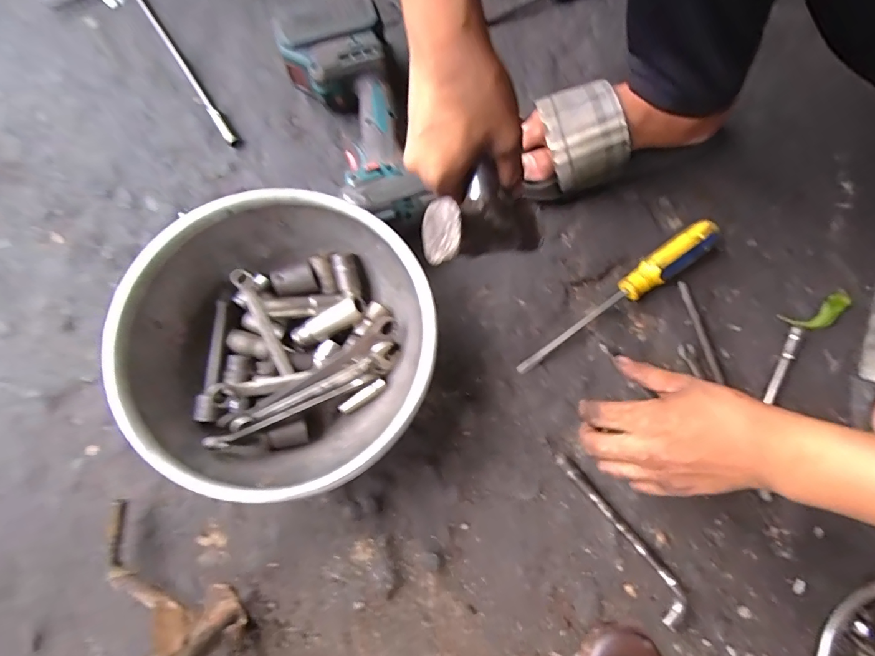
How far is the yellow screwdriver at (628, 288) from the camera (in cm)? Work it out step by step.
Edges: (519, 373), (717, 224)
Real span parallel to the image plane ≈ 25.7 cm
Apparent span = √((717 - 519)² + (373 - 224)²) = 248 px
Focal length ≈ 440 px
Distance from the camera = focal length · real span / apparent span = 440 · 25.7 / 248 = 45.6 cm
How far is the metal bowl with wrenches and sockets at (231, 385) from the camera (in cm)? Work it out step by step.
Edges: (101, 345), (438, 345)
Real span parallel to the image plane ≈ 31.6 cm
Apparent span = 438 - 101 = 337 px
Distance from the camera = focal length · real span / apparent span = 440 · 31.6 / 337 = 41.3 cm
